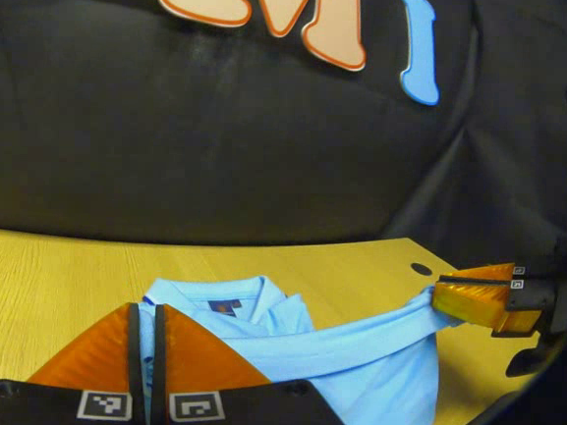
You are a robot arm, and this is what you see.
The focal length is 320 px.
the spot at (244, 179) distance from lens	0.411 m
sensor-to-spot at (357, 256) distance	0.531 m
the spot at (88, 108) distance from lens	0.256 m
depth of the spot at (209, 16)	0.280 m
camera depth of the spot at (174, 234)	0.393 m
